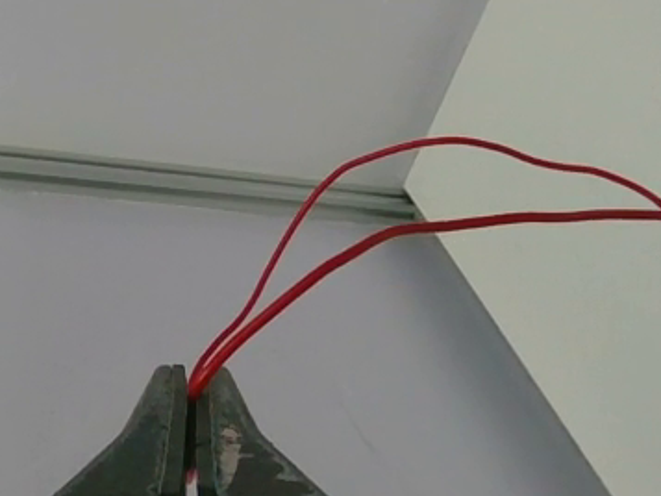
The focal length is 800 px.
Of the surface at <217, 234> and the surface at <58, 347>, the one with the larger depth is the surface at <217, 234>.
